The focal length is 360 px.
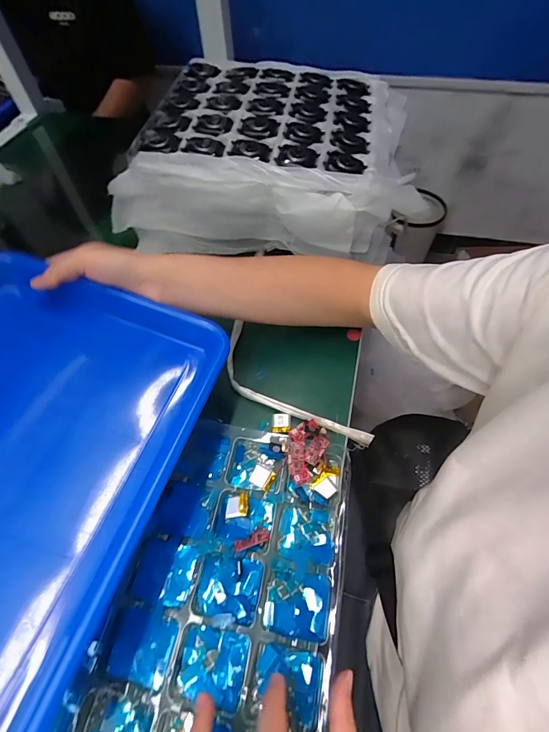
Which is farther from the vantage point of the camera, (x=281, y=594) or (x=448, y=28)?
(x=448, y=28)

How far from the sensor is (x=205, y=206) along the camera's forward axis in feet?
1.409

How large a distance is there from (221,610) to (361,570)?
0.234 metres

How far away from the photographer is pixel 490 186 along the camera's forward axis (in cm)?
104.7

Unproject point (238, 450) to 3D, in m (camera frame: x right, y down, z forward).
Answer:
(-0.035, 0.083, 0.355)

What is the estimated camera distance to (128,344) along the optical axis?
35.0 cm

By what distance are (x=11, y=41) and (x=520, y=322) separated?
0.949m

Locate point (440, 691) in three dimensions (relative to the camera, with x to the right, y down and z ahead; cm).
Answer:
(10.9, 21.3, 23.6)

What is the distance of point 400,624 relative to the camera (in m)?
0.320

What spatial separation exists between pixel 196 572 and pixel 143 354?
0.650 ft

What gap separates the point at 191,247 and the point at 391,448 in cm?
36.5

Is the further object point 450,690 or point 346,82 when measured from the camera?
point 346,82

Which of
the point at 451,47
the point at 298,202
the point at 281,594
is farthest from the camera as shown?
the point at 451,47

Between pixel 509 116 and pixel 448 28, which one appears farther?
pixel 509 116

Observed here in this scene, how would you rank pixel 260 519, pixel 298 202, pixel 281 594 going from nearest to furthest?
pixel 281 594
pixel 260 519
pixel 298 202

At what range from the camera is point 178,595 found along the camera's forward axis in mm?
289

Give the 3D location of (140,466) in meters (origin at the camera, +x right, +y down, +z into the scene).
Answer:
(-0.105, 0.078, 0.285)

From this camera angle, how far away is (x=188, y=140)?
16.28 inches

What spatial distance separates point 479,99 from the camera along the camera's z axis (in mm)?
794

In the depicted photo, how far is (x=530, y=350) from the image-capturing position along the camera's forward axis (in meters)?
0.225

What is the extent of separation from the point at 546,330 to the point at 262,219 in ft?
1.077

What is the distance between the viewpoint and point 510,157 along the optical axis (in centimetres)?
93.9

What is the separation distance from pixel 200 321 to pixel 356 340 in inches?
7.36
